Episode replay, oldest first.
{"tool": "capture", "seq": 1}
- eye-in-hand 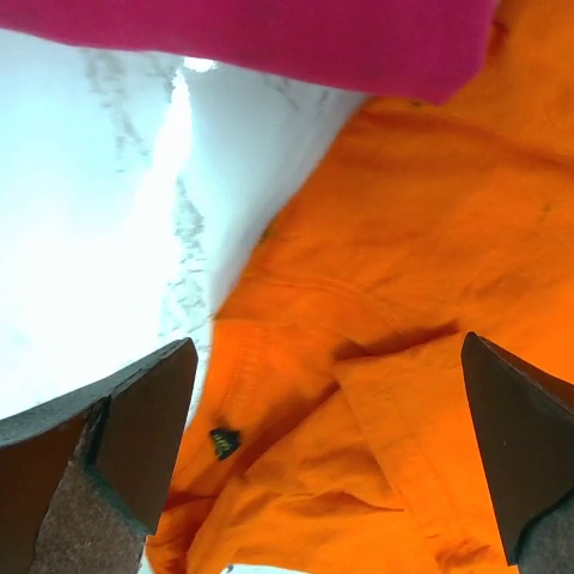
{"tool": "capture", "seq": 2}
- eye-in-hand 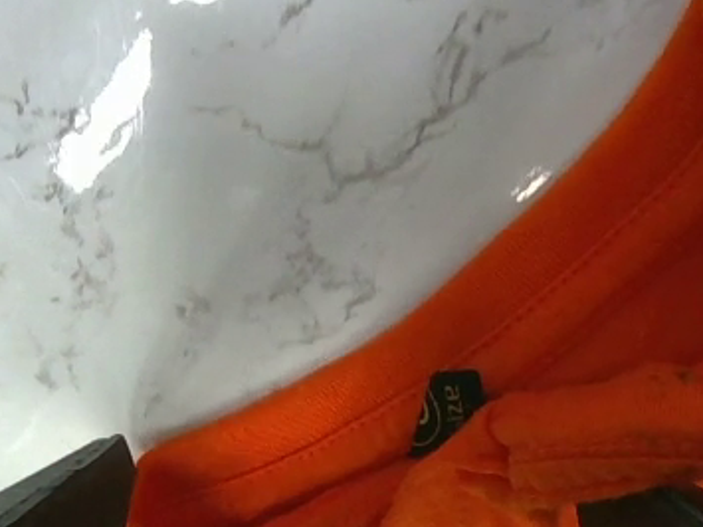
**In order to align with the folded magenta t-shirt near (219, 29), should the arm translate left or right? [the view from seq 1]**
Left

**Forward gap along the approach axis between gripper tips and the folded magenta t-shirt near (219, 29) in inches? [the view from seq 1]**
1.6 inches

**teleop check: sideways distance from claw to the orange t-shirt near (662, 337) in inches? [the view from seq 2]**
Right by 2.0 inches

